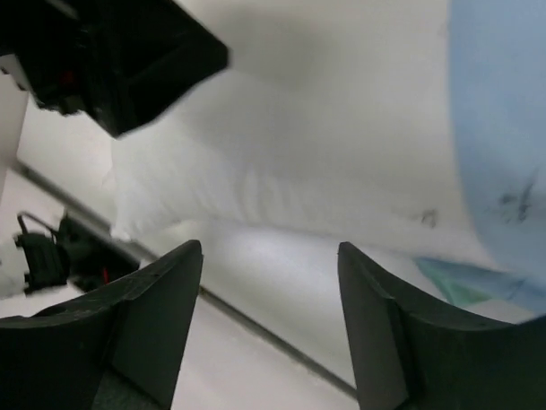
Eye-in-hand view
For the spot at (x=385, y=340) and the spot at (x=299, y=298), whose distance to the camera is larger?
a. the spot at (x=299, y=298)
b. the spot at (x=385, y=340)
a

Find the distance between the spot at (x=270, y=379) and the camera.
a. 90 cm
b. 45 cm
b

Let me know the depth of the spot at (x=133, y=359).
a. 8 cm
b. 6 cm
a

If you measured straight from the spot at (x=385, y=340) to the spot at (x=13, y=257) with a ruler, what would you get?
a. 19 cm
b. 32 cm
c. 52 cm
c

Distance of the spot at (x=133, y=359) relative to the spot at (x=39, y=246)?
a. 27 cm
b. 50 cm
b

What's the distance from my viewpoint to the spot at (x=13, y=257)?
a. 46 cm
b. 72 cm
a

What distance separates the spot at (x=39, y=246) from the camera?
a. 49 cm
b. 98 cm
a

For this image, determine the depth of the spot at (x=260, y=309).
a. 82 cm
b. 26 cm
c. 46 cm
d. 145 cm
c

